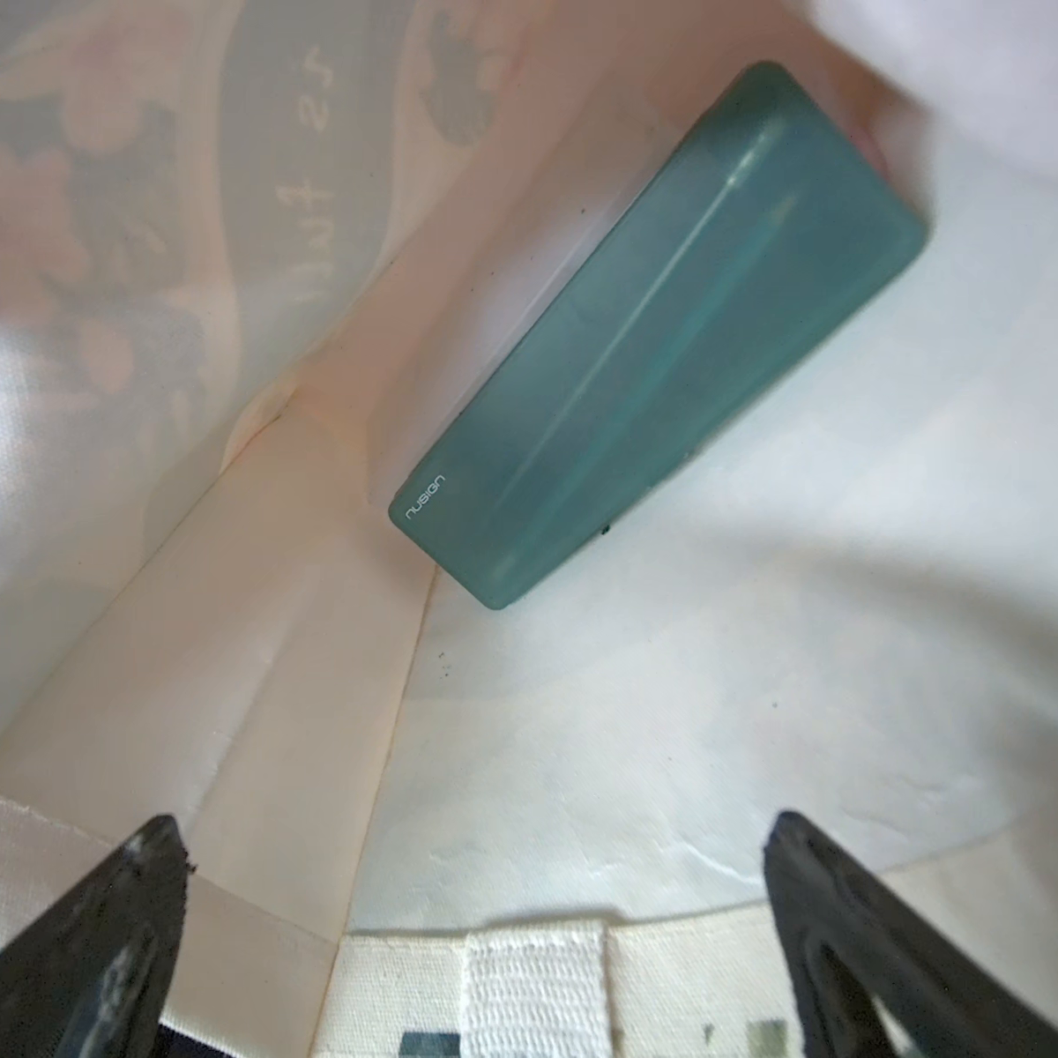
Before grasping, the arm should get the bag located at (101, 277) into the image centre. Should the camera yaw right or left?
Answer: Left.
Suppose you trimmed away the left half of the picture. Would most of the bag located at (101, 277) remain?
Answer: No.
